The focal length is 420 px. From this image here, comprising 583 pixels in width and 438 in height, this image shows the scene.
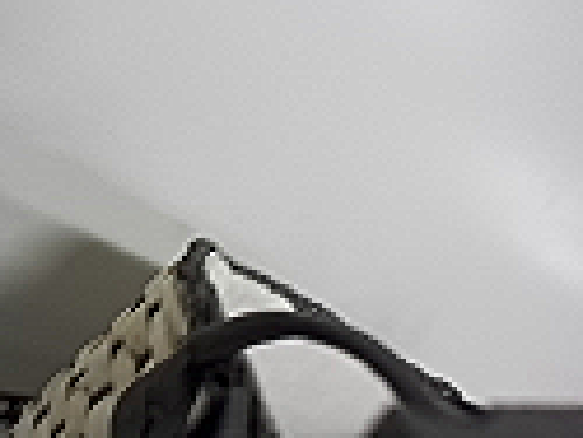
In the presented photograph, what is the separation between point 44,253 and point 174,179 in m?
0.098

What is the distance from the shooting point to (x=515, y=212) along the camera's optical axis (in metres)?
0.519

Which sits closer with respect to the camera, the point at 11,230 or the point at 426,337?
the point at 11,230

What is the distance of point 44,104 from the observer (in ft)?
0.702

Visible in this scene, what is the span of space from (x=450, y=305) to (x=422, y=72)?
34.9 cm

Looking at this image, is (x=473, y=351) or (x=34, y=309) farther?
(x=473, y=351)

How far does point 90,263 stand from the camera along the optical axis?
27.8 cm

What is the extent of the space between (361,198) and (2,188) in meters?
0.275

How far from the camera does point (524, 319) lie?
72.9cm

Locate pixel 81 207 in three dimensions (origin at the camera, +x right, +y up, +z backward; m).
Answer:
(-0.134, 0.008, -0.255)

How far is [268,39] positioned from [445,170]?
23.3 centimetres

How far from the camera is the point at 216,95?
0.262 metres

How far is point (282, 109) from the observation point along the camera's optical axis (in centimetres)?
29.1

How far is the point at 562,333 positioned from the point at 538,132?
1.903 feet

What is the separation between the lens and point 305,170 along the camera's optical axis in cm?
33.1

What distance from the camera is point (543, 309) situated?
0.743 meters

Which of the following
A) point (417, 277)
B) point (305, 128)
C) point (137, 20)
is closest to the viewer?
point (137, 20)

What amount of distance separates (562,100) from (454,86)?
0.518 feet

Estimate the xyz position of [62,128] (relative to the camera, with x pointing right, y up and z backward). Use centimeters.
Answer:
(-12.8, 5.1, -22.5)

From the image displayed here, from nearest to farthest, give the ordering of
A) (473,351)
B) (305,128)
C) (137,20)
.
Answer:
(137,20) → (305,128) → (473,351)

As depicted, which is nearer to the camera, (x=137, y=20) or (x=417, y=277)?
(x=137, y=20)

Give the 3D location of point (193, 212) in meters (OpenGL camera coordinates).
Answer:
(-0.071, 0.005, -0.299)

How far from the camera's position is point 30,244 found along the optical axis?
25.0 centimetres
